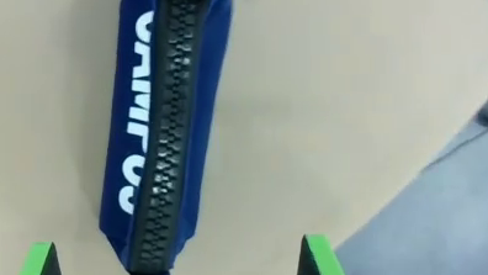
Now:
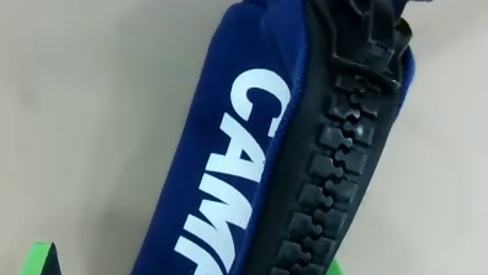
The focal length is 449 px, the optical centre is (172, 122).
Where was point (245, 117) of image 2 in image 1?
[146, 42]
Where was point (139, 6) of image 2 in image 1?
out of view
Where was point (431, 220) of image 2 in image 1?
[294, 87]
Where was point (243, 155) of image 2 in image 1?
[150, 63]
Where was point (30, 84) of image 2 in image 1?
[18, 57]
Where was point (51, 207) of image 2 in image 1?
[46, 131]
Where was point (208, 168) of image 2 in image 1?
[133, 77]
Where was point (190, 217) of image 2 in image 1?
[130, 110]
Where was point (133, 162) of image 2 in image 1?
[90, 89]
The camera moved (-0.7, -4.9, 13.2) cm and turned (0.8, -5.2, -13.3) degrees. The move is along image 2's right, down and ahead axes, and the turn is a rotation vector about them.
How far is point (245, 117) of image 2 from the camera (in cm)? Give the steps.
In image 1: (146, 42)
Lens distortion: small
Corrected for the turn = (146, 42) rotated by (-0.8, 5.2, 13.3) degrees = (205, 49)
Shift in y = 49 − 117 = -68 px
Pixels from centre = 49 − 122 = -73 px
Depth = (focal length × move down − pixels from centre × move ahead) / shift = (449 × (-4.9) − (-73) × 13.2) / (-68) = (-2200.1 − (-963.6)) / (-68) = -1236.5 / (-68) = 18.2 cm
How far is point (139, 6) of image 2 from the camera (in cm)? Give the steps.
In image 1: out of view, so can't triangulate
Estimated depth ≈ 19.6 cm
